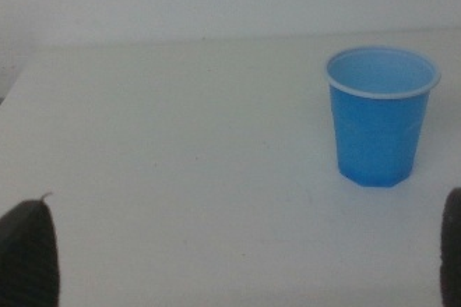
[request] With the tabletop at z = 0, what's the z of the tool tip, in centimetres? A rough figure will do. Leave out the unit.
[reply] 18
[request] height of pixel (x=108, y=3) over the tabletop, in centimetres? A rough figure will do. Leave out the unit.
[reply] 4
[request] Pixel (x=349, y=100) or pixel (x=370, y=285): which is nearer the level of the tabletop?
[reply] pixel (x=370, y=285)
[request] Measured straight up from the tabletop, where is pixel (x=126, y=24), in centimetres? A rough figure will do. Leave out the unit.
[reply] 2
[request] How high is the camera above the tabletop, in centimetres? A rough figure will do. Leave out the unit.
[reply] 26
